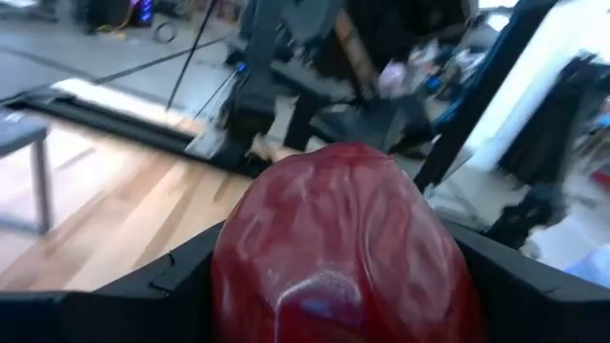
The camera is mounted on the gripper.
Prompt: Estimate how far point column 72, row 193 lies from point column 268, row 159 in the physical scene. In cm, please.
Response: 32.7

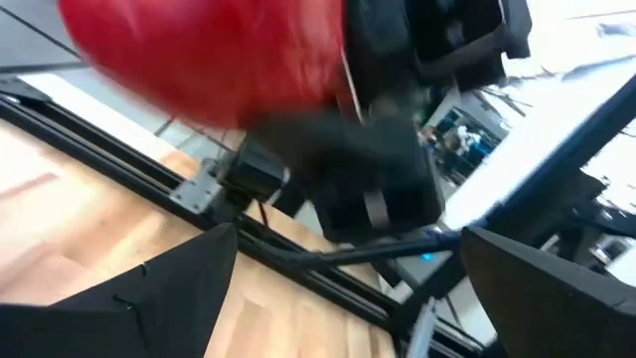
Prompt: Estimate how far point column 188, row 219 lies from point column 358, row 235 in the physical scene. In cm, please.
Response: 39.8

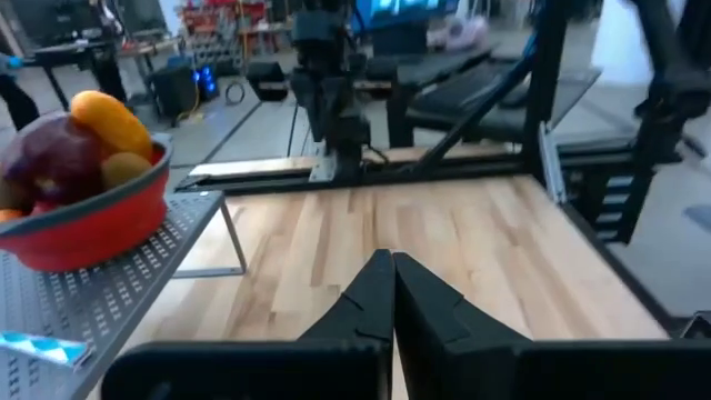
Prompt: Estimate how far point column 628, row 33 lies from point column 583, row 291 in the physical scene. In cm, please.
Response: 411.5

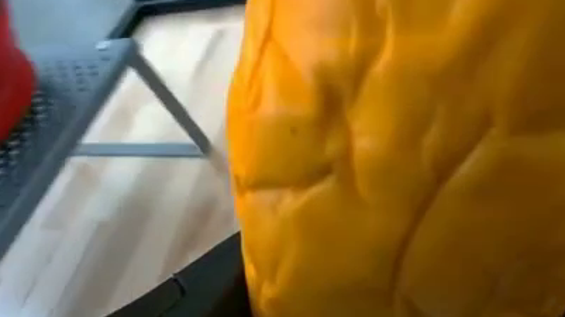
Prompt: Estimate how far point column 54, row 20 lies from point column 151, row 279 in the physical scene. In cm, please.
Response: 290.4

